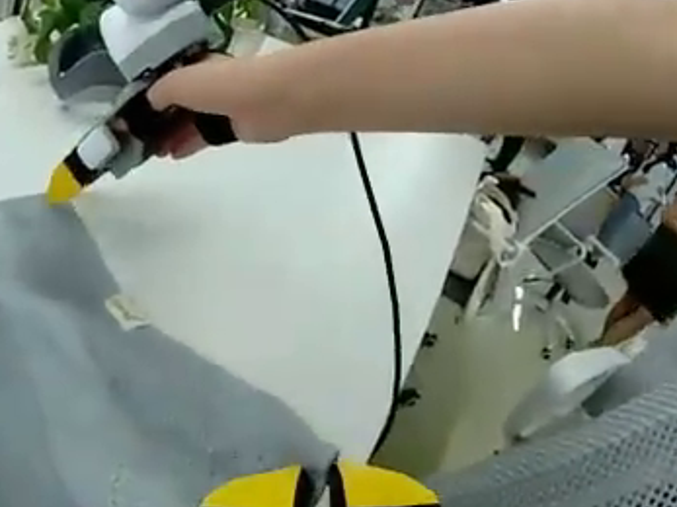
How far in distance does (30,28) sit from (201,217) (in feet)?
1.594

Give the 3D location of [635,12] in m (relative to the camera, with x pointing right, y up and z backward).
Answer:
(0.129, 0.107, -0.121)

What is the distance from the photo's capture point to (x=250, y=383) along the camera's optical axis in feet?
0.770

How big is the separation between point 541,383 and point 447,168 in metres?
0.488

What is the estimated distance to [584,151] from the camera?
42.54 inches

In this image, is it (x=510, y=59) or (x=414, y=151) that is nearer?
(x=510, y=59)

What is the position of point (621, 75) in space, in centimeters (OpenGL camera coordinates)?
(12.0, 7.8, -13.4)

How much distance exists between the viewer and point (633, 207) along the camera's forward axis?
140.28 inches

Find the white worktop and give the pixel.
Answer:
(252, 233)

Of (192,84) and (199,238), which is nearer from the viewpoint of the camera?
(192,84)

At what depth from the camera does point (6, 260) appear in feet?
0.691

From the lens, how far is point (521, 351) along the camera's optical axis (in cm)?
184.7

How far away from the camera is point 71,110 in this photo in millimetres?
421

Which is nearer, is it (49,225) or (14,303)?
(14,303)

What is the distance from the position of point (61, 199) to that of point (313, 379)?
23.3 centimetres

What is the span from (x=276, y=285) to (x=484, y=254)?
71.0cm

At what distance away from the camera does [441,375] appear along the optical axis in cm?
149.3

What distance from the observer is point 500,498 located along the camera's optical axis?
0.149m
